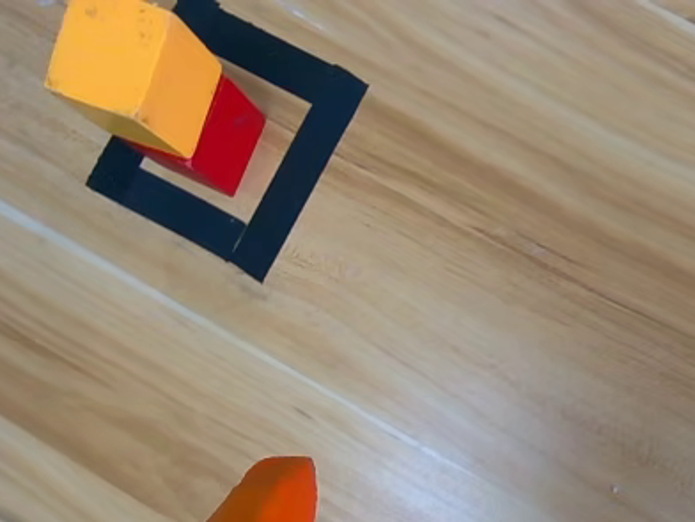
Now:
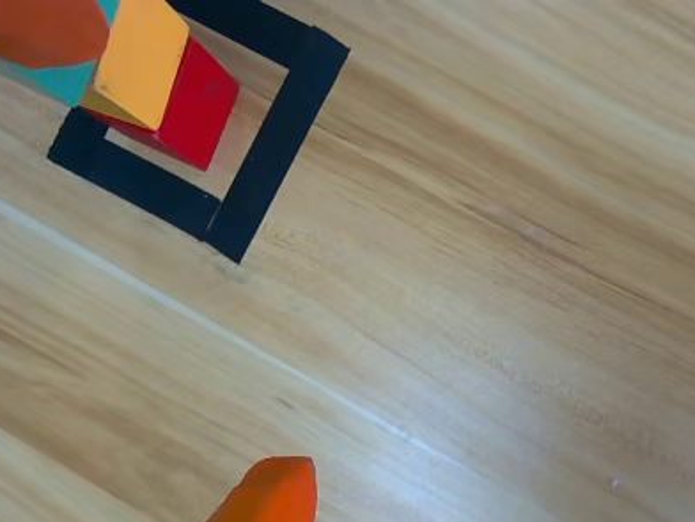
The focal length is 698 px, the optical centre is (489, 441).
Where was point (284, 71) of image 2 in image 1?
[307, 106]
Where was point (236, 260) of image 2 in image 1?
[260, 279]
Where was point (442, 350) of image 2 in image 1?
[452, 364]
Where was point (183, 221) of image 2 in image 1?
[211, 242]
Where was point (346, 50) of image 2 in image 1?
[365, 86]
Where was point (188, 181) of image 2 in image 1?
[216, 206]
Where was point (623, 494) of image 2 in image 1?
[623, 501]
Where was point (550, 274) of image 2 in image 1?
[554, 292]
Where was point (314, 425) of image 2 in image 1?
[330, 434]
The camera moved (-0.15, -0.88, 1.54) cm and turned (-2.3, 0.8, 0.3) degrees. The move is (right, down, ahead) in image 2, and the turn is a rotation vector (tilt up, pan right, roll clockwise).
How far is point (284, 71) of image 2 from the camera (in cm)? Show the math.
Match in image 1: (307, 106)
Lens distortion: small
With the camera's turn undone = (307, 106) rotated by (2.3, -0.8, -0.3) degrees = (291, 70)
Shift in x = 291 − 284 = 7 px, too small to triangulate
Depth ≈ 29.4 cm
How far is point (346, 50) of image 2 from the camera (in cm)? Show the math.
Match in image 1: (365, 86)
Lens distortion: small
With the camera's turn undone = (365, 86) rotated by (2.3, -0.8, -0.3) degrees = (350, 50)
Shift in x = 350 − 346 = 4 px, too small to triangulate
Depth ≈ 29.1 cm
